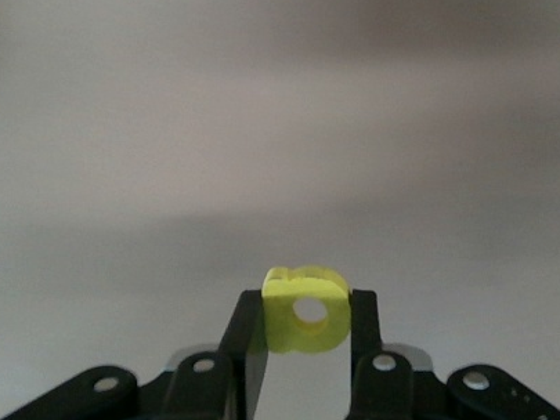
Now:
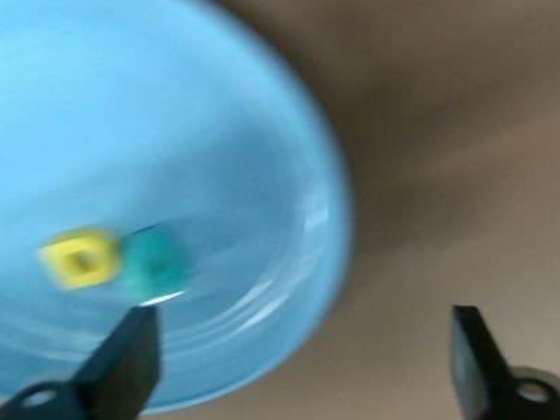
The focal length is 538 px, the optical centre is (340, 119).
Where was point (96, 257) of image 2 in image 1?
out of view
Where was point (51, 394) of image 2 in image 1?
on the gripper
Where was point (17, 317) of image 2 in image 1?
out of view
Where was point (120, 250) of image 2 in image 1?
out of view
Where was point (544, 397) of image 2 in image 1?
on the gripper
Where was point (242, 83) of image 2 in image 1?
out of view
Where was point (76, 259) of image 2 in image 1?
out of view
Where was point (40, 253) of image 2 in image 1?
out of view
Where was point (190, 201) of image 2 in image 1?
out of view
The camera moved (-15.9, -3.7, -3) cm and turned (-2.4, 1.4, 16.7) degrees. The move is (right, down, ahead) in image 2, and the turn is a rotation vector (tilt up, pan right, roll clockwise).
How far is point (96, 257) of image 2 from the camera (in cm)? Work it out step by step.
Match in image 1: out of view, so can't triangulate
Depth by eye ≈ 21.2 cm
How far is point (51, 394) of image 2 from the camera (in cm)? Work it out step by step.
Match in image 1: it moves with the camera, so can't triangulate
Depth by eye ≈ 10.6 cm
